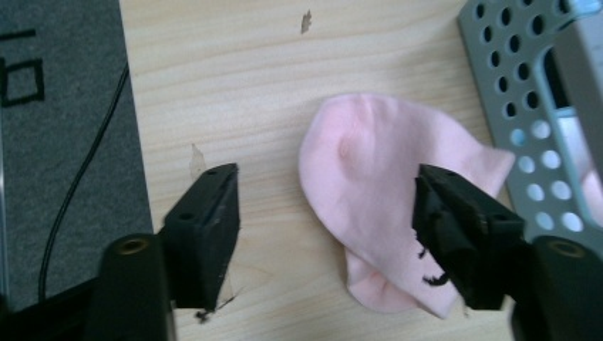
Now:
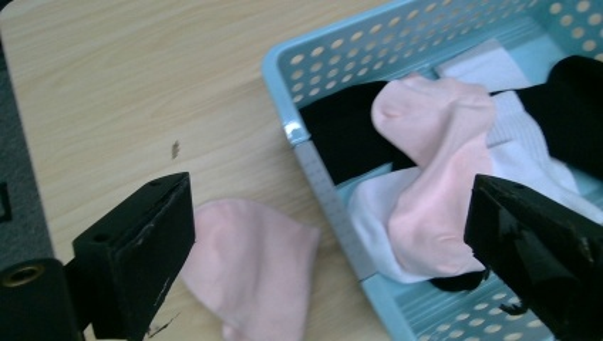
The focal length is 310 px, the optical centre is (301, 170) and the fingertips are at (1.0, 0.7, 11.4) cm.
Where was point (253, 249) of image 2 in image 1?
[403, 164]
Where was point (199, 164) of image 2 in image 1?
[335, 47]
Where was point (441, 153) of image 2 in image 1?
out of view
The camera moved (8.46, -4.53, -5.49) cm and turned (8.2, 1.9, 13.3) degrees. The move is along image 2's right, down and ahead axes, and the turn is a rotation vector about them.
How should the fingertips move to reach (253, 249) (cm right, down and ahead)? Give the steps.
Match in image 1: (403, 164)
Lens distortion: small
With the camera's turn undone = (403, 164) rotated by (-8.2, -1.9, -13.3) degrees = (393, 186)
Parallax in x = 393 − 253 = 140 px
Pixels from centre = 393 − 301 = 92 px
Depth = (focal length × move right − pixels from centre × move ahead) ÷ parallax = (310 × 8.46 − 92 × (-5.49)) ÷ 140 = (2622.6 − (-505.08)) ÷ 140 = 3127.68 ÷ 140 = 22.3 cm
Right of the camera = (x − centre x) × depth ÷ focal length = (253 − 301) × 22.3 ÷ 310 = -3.5 cm
Down from the camera = (y − centre y) × depth ÷ focal length = (249 − 170) × 22.3 ÷ 310 = 5.7 cm
Offset = (right, down, depth) − fingertips = (-3.5, 5.7, 22.3) − (1.0, 0.7, 11.4) = (-4.5, 5.0, 10.9) cm
Between the fingers? no
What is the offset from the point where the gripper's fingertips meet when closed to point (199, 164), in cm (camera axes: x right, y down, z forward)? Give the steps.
Match in image 1: (335, 47)
Lens distortion: small
With the camera's turn undone = (335, 47) rotated by (-8.2, -1.9, -13.3) degrees = (301, 93)
Parallax in x = 301 − 199 = 102 px
Pixels from centre = 301 − 301 = 0 px
Depth = (focal length × move right − pixels from centre × move ahead) ÷ parallax = (310 × 8.46 − 0 × (-5.49)) ÷ 102 = (2622.6 − 0) ÷ 102 = 2622.6 ÷ 102 = 25.7 cm
Right of the camera = (x − centre x) × depth ÷ focal length = (199 − 301) × 25.7 ÷ 310 = -8.5 cm
Down from the camera = (y − centre y) × depth ÷ focal length = (164 − 170) × 25.7 ÷ 310 = -0.5 cm
Offset = (right, down, depth) − fingertips = (-8.5, -0.5, 25.7) − (1.0, 0.7, 11.4) = (-9.5, -1.2, 14.3) cm
Between the fingers? no
